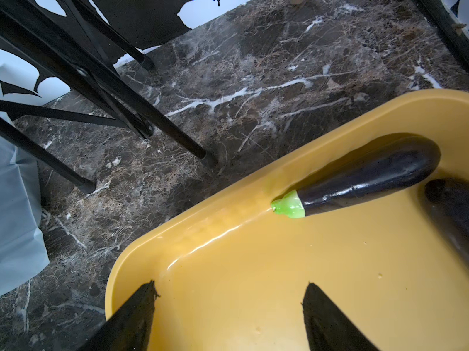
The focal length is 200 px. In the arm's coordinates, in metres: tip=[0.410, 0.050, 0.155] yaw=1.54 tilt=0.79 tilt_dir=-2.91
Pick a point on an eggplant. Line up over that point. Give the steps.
Eggplant: at (374, 179)
Going straight down, the gripper lands at: (259, 265)
Offset right in the picture ≈ 0.114 m
Offset up in the picture ≈ 0.077 m
Picture right, in the arm's axes = (cos(yaw), sin(yaw)) = (cos(1.54), sin(1.54)) = (0.031, 1.000)
Picture up, in the arm's axes = (-sin(yaw), cos(yaw)) = (-1.000, 0.031)
Move = offset right × picture right + offset up × picture up = 0.114 × (0.031, 1.000) + 0.077 × (-1.000, 0.031) = (-0.073, 0.116) m
Target = tip + move = (0.410, 0.050) + (-0.073, 0.116) = (0.337, 0.166) m
Length of the move = √((-0.073)² + 0.116²) = 0.137 m
Lined up before the move (within 0.02 m)? 0.137 ≥ 0.02, so no
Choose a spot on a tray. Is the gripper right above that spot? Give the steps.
Tray: at (252, 288)
Going straight down, the gripper lands at: (259, 265)
Offset right in the picture ≈ -0.008 m
Offset up in the picture ≈ -0.022 m
Picture right, in the arm's axes = (cos(yaw), sin(yaw)) = (cos(1.54), sin(1.54)) = (0.031, 1.000)
Picture up, in the arm's axes = (-sin(yaw), cos(yaw)) = (-1.000, 0.031)
Move = offset right × picture right + offset up × picture up = -0.008 × (0.031, 1.000) + (-0.022) × (-1.000, 0.031) = (0.022, -0.009) m
Target = tip + move = (0.410, 0.050) + (0.022, -0.009) = (0.432, 0.041) m
Length of the move = √(0.022² + (-0.009)²) = 0.024 m
Lined up (within 0.02 m)? 0.024 ≥ 0.02, so no
